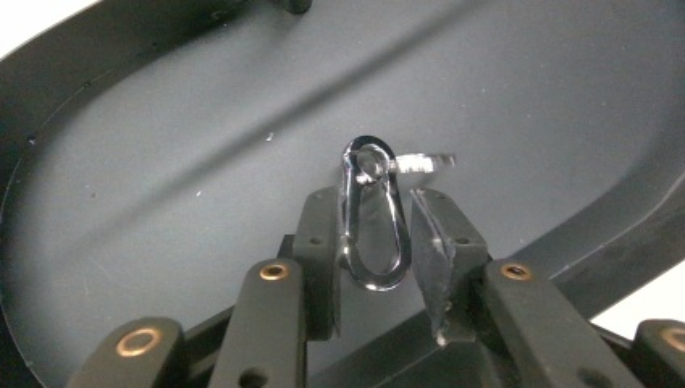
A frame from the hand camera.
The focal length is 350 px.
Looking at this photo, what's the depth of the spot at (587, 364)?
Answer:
Close to 5.0 centimeters.
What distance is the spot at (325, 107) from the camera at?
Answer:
About 13.2 centimeters.
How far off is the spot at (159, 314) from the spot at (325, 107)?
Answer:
roughly 9.7 centimeters
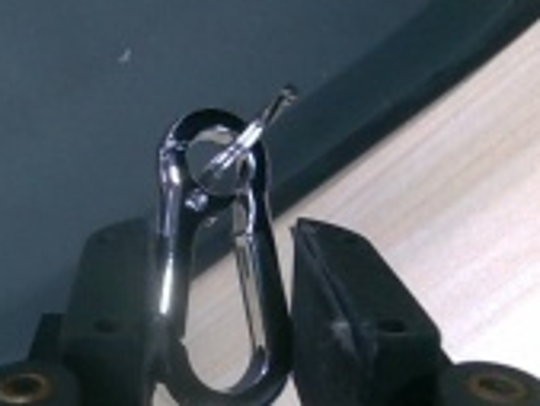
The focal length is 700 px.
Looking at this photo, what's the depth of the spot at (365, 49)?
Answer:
Close to 21.4 centimeters.
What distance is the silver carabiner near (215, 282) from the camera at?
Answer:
About 20.4 centimeters.
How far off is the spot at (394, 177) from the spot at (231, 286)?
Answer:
roughly 5.9 centimeters
